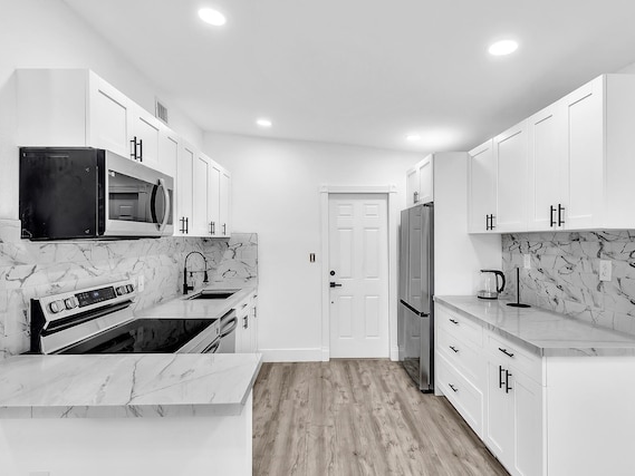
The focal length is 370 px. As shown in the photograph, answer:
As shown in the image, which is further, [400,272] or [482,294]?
[400,272]

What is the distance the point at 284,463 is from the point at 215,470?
4.33 ft

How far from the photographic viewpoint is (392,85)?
2694mm

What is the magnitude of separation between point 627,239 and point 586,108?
0.79m

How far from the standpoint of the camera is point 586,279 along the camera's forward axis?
2.42 m

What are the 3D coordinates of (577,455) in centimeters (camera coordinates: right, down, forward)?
(129, 108, 183)

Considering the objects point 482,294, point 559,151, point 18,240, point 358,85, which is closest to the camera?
point 18,240

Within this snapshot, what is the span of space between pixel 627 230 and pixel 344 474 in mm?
2156

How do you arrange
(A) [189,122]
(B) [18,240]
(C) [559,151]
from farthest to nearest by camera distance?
(A) [189,122], (C) [559,151], (B) [18,240]

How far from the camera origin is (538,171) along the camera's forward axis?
237 centimetres

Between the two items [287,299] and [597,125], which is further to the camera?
[287,299]

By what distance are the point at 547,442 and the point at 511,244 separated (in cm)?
184

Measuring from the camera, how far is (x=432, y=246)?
11.1 feet

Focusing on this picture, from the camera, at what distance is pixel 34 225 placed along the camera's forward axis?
1693 millimetres

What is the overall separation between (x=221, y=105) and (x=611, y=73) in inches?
116

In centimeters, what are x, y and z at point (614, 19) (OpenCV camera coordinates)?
(137, -101, 170)

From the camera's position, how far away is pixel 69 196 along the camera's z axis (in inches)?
65.3

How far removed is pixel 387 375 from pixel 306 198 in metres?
2.19

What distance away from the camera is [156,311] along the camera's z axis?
2.84 meters

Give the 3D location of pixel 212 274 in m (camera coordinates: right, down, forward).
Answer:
(-1.23, 0.43, 4.40)

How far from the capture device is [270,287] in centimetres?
446

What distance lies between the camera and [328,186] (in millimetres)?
4452

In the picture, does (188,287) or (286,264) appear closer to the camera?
(188,287)
